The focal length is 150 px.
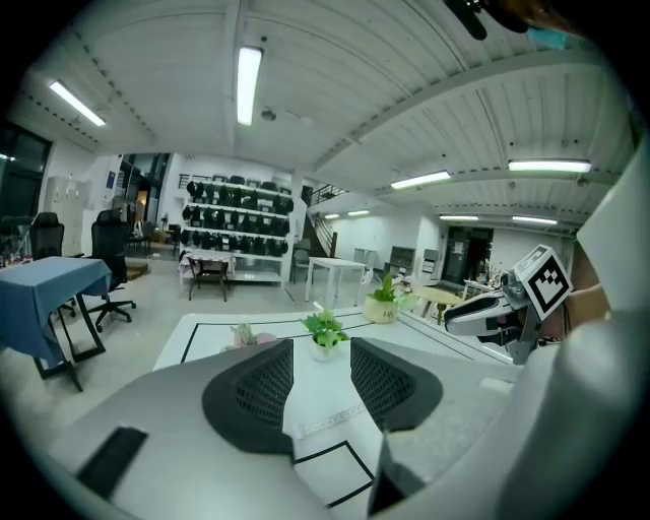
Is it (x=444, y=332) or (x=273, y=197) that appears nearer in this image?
(x=444, y=332)

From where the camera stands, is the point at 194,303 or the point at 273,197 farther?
the point at 273,197

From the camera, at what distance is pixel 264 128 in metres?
2.09

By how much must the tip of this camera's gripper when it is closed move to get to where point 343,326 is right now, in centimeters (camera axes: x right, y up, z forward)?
(5.5, -14.3, 33.4)

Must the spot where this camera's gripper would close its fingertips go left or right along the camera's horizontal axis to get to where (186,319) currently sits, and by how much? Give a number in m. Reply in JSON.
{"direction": "left", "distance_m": 0.366}

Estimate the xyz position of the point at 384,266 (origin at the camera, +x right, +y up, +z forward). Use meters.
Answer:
(2.103, -0.148, 5.054)

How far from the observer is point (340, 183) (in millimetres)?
3818

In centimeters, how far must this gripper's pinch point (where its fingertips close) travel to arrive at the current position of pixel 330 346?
16.1

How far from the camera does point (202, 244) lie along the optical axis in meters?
2.39

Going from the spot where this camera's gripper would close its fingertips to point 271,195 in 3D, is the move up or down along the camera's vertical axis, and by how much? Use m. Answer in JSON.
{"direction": "up", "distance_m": 1.370}

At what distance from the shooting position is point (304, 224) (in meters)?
5.78

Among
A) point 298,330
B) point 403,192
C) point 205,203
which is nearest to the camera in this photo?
point 298,330

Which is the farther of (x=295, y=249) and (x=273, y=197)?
(x=295, y=249)

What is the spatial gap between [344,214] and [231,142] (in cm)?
480.7

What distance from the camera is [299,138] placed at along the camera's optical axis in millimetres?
2390

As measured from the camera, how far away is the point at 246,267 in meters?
3.48

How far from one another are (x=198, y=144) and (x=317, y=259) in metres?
3.54

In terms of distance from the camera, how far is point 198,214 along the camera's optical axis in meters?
2.19

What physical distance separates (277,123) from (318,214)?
13.224ft

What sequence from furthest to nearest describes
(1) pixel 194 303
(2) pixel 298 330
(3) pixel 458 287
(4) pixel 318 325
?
1. (3) pixel 458 287
2. (1) pixel 194 303
3. (2) pixel 298 330
4. (4) pixel 318 325

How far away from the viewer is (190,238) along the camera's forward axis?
219.6 cm

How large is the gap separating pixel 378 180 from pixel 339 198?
1705 millimetres

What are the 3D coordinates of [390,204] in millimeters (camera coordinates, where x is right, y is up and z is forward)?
(2245, 1928, 4698)

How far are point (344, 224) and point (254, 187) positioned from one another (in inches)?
171.01

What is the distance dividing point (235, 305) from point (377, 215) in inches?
209.57

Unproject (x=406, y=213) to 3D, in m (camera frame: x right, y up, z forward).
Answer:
(2.757, 1.605, 4.573)

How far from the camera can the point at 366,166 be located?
3.09 m
